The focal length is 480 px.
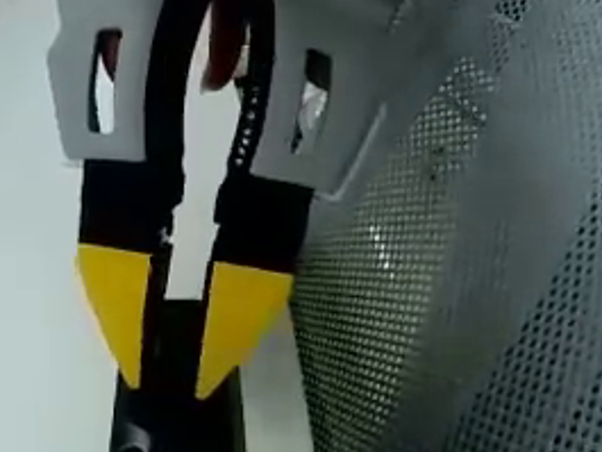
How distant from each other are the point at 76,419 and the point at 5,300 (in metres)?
0.072

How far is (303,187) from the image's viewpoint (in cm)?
11.9

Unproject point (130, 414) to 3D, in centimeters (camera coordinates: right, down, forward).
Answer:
(-5.0, 5.5, 12.6)

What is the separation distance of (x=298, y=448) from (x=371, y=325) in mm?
58

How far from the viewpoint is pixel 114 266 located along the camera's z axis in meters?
0.117

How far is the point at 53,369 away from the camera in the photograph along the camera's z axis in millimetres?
152

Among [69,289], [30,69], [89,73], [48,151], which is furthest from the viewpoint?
[30,69]

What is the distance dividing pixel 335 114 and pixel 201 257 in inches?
4.86

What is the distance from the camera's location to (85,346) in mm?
163

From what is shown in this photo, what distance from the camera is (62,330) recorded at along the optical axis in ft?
0.549

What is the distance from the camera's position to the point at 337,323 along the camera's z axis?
0.638 ft

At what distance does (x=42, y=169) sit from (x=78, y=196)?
1.87 inches

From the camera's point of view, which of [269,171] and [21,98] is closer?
[269,171]

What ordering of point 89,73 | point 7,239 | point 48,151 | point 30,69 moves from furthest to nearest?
point 30,69 → point 48,151 → point 7,239 → point 89,73

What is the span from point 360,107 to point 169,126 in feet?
0.153

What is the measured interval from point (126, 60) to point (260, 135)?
0.120ft

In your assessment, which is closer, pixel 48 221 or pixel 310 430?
pixel 310 430

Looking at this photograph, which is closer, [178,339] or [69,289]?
[178,339]

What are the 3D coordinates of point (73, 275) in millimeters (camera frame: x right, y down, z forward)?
(-99, 19, 194)

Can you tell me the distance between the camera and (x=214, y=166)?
0.956 ft

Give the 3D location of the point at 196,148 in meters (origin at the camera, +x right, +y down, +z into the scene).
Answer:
(-0.065, -0.052, 0.309)

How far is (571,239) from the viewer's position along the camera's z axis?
0.129m

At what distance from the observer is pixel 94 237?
0.115 m
